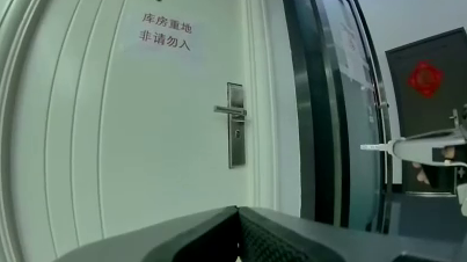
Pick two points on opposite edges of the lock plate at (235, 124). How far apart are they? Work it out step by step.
Actual span ≈ 34.3 cm
Edges: (227, 82), (237, 166)
Span in the image = sqrt((237 - 227)^2 + (166 - 82)^2) = 85 px
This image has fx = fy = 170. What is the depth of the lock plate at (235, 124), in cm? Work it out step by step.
Depth = focal length * actual span / span in the image = 170 * 34.3 / 85 = 68.6 cm
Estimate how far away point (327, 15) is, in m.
1.06
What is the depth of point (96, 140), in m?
0.41
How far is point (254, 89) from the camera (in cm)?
75.5
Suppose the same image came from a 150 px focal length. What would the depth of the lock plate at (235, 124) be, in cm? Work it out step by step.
Depth = focal length * actual span / span in the image = 150 * 34.3 / 85 = 60.5 cm
